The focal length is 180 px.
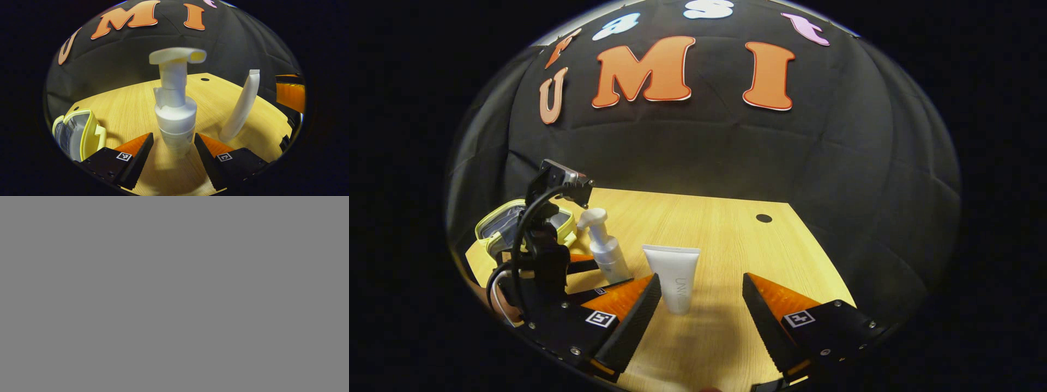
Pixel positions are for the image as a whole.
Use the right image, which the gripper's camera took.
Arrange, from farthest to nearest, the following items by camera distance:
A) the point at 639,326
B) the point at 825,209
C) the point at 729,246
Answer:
the point at 825,209
the point at 729,246
the point at 639,326

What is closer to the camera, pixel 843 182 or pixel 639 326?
pixel 639 326

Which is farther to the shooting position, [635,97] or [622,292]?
[635,97]

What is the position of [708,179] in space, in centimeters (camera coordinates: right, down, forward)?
(2.4, -8.5, 58.3)

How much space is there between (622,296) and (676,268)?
0.069 m

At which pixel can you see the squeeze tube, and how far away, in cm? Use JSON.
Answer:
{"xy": [675, 276], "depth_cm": 16.4}

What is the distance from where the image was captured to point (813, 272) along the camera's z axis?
300 millimetres

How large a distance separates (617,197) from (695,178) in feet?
0.973

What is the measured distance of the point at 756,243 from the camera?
0.407 meters

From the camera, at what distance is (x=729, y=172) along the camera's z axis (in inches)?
21.95

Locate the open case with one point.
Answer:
(513,228)

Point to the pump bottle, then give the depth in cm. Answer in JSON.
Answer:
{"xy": [604, 248], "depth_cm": 19.6}

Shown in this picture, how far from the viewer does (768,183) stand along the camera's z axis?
566mm

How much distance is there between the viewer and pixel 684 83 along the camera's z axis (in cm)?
39.1

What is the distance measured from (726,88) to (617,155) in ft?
1.444

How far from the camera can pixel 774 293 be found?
0.099 meters

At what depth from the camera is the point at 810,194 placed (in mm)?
556

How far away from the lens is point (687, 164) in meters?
0.556

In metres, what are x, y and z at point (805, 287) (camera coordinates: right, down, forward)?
(0.212, 0.197, 0.264)

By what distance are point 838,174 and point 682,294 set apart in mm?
653
